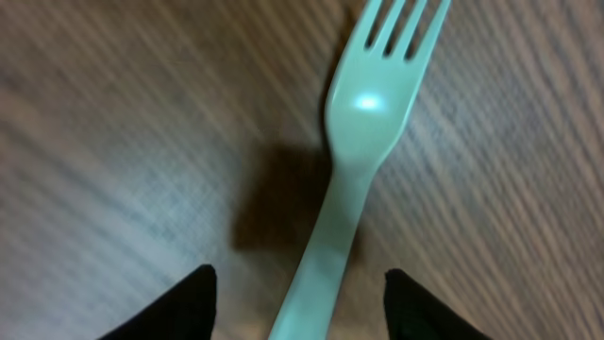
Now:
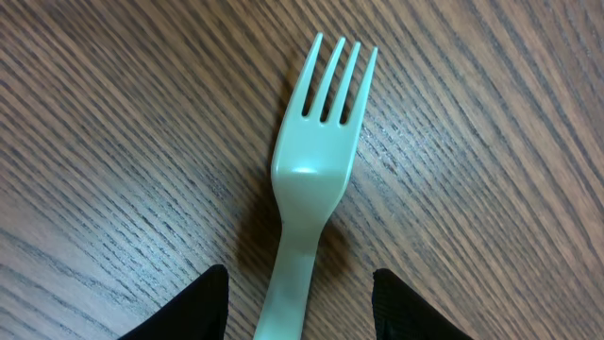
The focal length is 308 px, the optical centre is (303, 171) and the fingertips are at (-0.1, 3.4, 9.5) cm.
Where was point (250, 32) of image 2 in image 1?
out of view
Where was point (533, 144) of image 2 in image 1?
out of view
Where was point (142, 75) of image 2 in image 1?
out of view
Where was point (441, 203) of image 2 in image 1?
[499, 159]
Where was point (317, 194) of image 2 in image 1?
[373, 132]
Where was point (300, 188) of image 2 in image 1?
[356, 124]
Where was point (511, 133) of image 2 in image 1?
[588, 86]
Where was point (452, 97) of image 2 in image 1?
[528, 40]
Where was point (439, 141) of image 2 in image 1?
[506, 90]
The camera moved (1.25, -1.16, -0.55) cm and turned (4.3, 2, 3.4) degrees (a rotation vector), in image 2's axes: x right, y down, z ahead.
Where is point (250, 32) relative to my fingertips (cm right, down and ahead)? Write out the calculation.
Same point in image 1: out of view, so can't triangulate
Estimated depth: about 9.2 cm
Right of the camera = (x - centre x) * depth / focal length = (250 - 303) * 9.2 / 308 = -1.6 cm
Down from the camera = (y - centre y) * depth / focal length = (32 - 171) * 9.2 / 308 = -4.2 cm
Offset = (right, down, depth) - fingertips = (-1.6, -4.2, 9.2) - (-0.1, 3.4, 9.5) = (-1.5, -7.6, -0.3) cm
Between the fingers? no
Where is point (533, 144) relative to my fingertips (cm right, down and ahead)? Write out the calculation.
Same point in image 1: out of view, so can't triangulate
Estimated depth: about 10.9 cm
Right of the camera: about 8.3 cm
Down from the camera: about -1.0 cm
Offset = (right, down, depth) - fingertips = (8.3, -1.0, 10.9) - (-0.1, 3.4, 9.5) = (8.4, -4.4, 1.4) cm
Between the fingers? no
